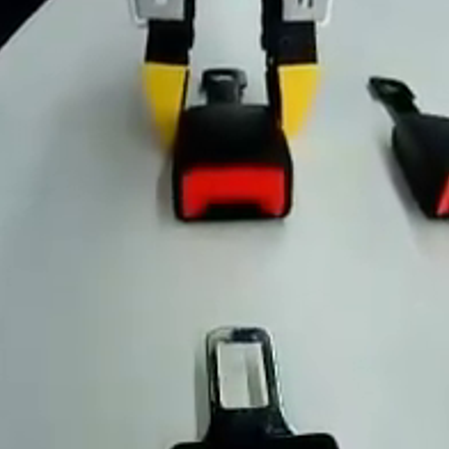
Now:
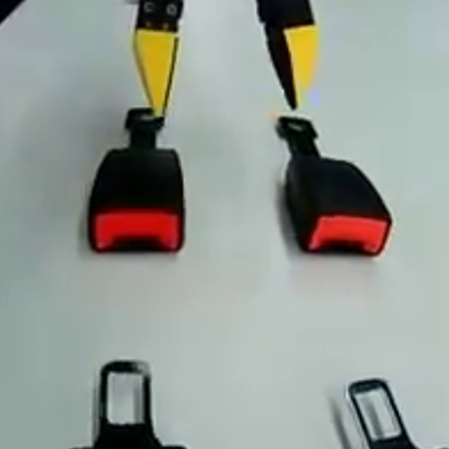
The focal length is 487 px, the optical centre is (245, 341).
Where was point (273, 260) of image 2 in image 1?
[395, 226]
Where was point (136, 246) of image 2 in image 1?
[233, 213]
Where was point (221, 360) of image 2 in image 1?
[354, 346]
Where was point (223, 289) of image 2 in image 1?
[344, 261]
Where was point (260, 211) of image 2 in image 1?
[369, 175]
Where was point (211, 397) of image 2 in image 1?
[348, 392]
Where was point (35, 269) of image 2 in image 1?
[109, 242]
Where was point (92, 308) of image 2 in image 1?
[186, 285]
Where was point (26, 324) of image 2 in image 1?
[101, 307]
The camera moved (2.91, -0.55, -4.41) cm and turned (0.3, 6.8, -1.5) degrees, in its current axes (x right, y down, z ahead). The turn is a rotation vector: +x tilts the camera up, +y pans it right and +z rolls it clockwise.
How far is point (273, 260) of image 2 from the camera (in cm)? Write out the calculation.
Same point in image 1: (395, 226)
Lens distortion: too large to triangulate
Depth by eye: about 26.2 cm
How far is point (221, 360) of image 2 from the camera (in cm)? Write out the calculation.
Same point in image 1: (354, 346)
Lens distortion: small
Corrected for the turn = (354, 346) rotated by (-0.3, -6.8, 1.5) degrees = (294, 350)
Shift in x = 294 - 221 = 73 px
Pixels from centre = 294 - 245 = 49 px
Depth = (focal length * move right - pixels from centre * move ahead) / shift = (487 * 2.91 - 49 * (-4.41)) / 73 = (1417.17 - (-216.09)) / 73 = 1633.26 / 73 = 22.4 cm
